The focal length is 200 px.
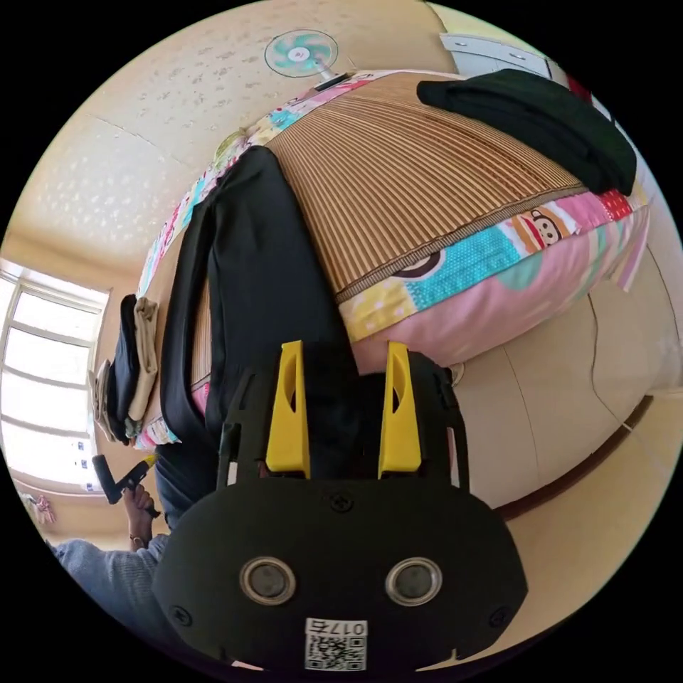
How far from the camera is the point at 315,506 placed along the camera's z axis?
4.3 cm

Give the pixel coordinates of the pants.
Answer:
(263, 284)

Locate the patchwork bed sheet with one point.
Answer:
[484, 270]

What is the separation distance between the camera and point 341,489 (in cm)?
4.7
